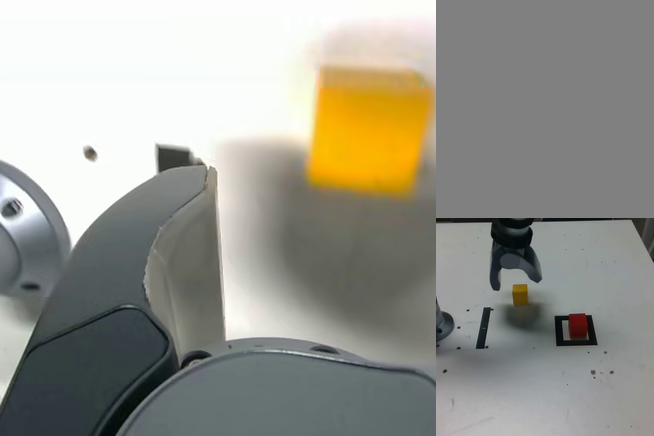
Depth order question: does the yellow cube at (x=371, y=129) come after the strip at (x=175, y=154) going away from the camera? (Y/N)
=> N
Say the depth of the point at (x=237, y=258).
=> 24.8 cm
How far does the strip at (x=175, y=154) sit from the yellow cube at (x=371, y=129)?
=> 10.5 cm
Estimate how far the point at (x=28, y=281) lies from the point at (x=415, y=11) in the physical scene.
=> 26.3 cm
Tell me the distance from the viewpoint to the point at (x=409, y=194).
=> 20.3 cm
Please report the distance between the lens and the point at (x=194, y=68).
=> 20.0 cm
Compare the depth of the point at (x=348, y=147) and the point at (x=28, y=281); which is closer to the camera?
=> the point at (x=348, y=147)
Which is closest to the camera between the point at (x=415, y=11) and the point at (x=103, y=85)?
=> the point at (x=415, y=11)
